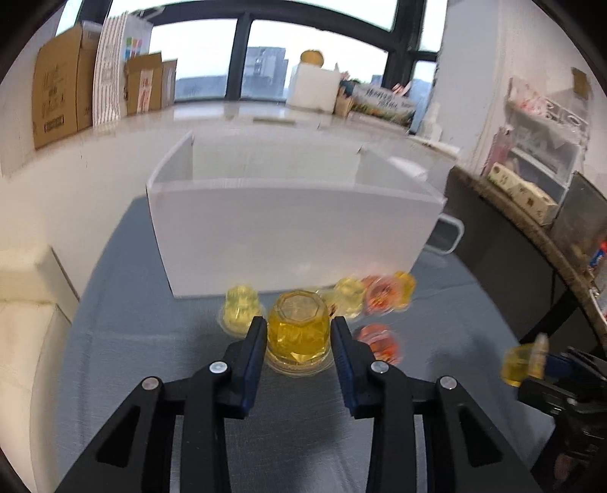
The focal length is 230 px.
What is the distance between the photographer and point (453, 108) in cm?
56.1

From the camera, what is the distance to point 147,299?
0.20 m

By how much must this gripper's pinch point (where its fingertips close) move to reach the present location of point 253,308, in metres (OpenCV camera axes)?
(-0.039, 0.005, 0.064)

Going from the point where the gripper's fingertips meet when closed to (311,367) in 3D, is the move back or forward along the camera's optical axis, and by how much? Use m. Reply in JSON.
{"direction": "back", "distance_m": 0.021}

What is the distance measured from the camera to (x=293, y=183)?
6.44 inches

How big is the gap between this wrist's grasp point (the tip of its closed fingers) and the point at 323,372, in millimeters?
80

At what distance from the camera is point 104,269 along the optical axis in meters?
0.21

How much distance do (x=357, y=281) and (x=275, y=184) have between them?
0.422 ft

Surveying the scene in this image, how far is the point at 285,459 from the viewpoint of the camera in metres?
0.12

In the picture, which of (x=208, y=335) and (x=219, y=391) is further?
(x=208, y=335)

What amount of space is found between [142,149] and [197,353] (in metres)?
0.42

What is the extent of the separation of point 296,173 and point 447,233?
0.27m

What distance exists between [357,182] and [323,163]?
0.232 feet

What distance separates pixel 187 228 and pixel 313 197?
101mm

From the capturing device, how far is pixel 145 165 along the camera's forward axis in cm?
37.4

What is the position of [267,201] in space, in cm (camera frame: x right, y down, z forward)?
(-2.3, -4.5, 16.6)

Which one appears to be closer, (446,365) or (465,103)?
(446,365)

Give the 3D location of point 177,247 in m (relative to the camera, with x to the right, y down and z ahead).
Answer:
(-0.100, -0.012, 0.174)

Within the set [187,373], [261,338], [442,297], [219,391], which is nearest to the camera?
[219,391]

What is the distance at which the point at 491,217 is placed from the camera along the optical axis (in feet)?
2.65

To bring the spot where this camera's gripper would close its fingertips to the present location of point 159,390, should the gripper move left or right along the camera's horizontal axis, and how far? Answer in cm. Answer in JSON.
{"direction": "left", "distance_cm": 4.7}

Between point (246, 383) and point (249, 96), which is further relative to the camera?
point (249, 96)

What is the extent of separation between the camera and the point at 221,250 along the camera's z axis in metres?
0.19

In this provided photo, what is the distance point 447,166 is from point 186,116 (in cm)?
72.6

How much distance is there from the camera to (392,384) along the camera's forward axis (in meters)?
0.06

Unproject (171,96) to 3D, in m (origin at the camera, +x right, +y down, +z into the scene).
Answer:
(-0.466, -0.607, 0.592)

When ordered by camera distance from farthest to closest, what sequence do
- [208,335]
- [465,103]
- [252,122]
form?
[465,103] → [252,122] → [208,335]
